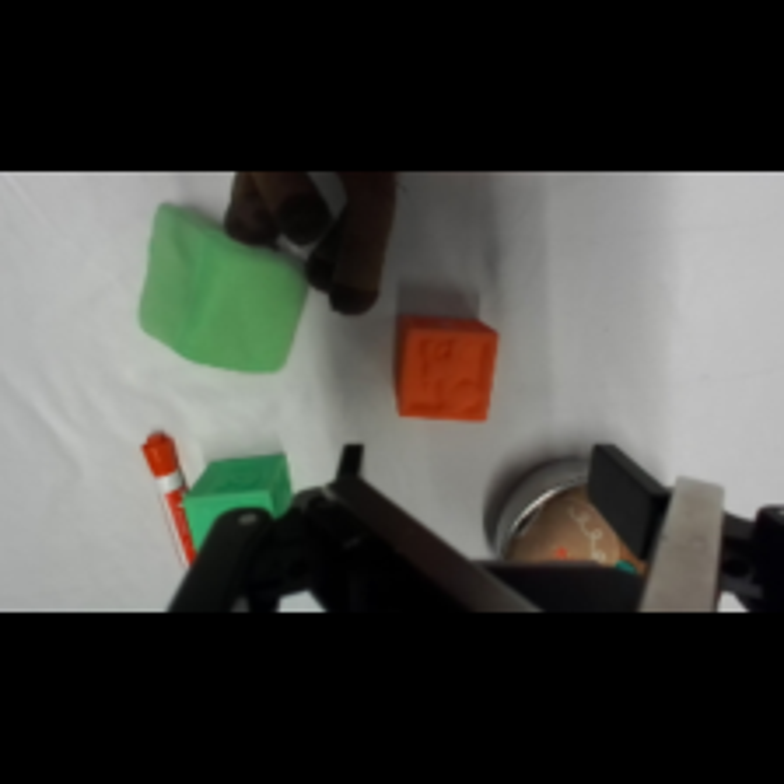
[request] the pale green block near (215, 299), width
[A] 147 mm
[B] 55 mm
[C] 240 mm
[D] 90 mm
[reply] [D]
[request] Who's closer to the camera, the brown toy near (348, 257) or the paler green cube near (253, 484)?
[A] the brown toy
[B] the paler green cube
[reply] [A]
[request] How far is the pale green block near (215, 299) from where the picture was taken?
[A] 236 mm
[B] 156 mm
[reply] [A]
